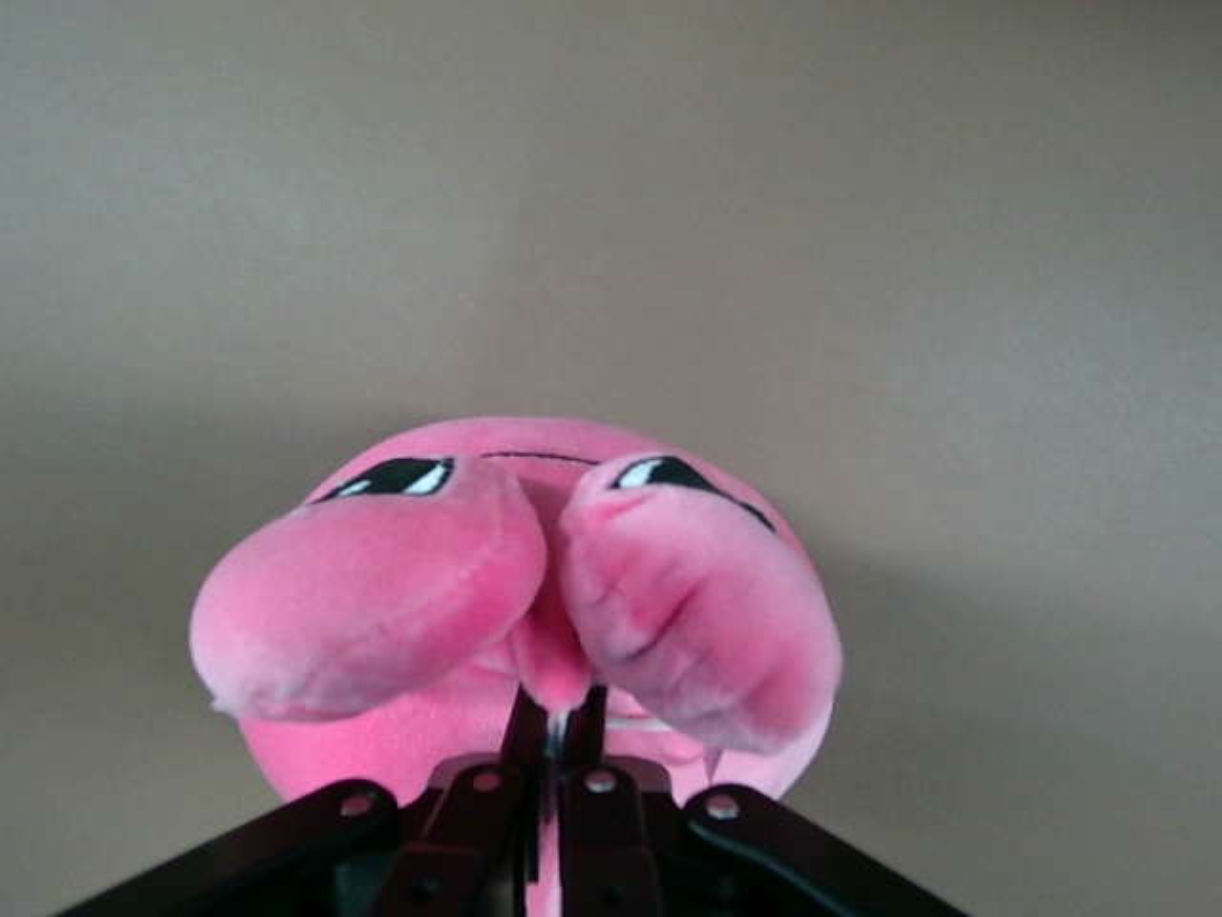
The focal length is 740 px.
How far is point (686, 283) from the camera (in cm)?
29.0
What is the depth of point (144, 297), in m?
0.288
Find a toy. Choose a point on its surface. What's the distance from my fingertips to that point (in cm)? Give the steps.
Where the fingertips would meet: at (567, 730), depth ~ 16.4 cm
Toy: at (478, 558), depth ~ 14.3 cm
Ahead = object depth - fingertip depth = 14.3 - 16.4 = -2.1 cm
Right of the fingertips ~ -1.6 cm
Down from the fingertips ~ -4.1 cm
Total distance = sqrt(ahead**2 + right**2 + down**2) = sqrt((-2.1)**2 + (-1.6)**2 + (-4.1)**2) = 4.9 cm
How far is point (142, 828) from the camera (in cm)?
30.8
